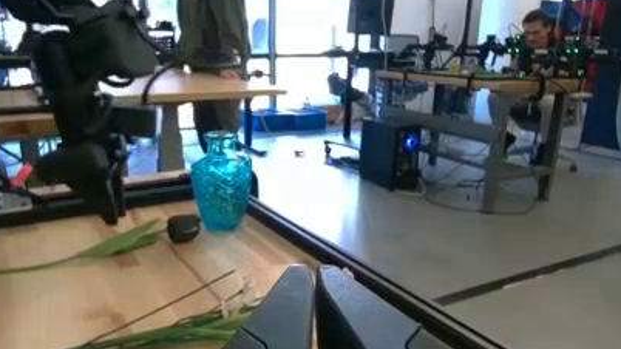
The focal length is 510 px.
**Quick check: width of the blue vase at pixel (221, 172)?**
approx. 7.4 centimeters

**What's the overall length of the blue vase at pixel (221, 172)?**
approx. 12.9 centimeters

